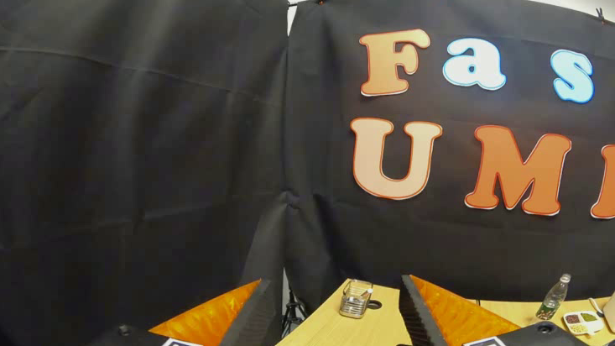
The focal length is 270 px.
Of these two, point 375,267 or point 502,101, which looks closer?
point 502,101

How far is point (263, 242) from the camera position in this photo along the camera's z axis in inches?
39.17

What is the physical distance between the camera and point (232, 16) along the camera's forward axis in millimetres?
705

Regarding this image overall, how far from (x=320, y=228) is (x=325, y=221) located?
4.4 cm

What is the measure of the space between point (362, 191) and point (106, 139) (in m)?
0.79

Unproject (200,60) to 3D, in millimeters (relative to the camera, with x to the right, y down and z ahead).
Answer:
(-312, -352, 655)

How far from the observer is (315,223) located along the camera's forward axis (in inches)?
40.48

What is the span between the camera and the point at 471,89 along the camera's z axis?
2.260 ft

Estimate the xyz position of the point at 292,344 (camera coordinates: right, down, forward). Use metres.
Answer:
(-0.048, 0.460, 0.514)

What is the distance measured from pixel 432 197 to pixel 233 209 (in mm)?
646

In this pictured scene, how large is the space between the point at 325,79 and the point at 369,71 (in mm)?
171

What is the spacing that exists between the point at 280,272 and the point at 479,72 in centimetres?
112.4

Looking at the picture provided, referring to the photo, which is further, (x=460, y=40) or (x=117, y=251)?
(x=460, y=40)

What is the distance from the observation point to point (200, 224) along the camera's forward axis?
74.8 cm

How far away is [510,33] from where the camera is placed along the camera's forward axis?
59.3 cm

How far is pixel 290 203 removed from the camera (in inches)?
41.15

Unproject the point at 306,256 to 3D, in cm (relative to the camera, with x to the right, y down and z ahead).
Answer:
(-0.9, 38.8, 105.0)

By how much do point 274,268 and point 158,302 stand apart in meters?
0.51

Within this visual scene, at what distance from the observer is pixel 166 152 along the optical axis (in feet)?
2.04

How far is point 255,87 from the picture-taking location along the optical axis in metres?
0.87

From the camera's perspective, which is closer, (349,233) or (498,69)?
(498,69)
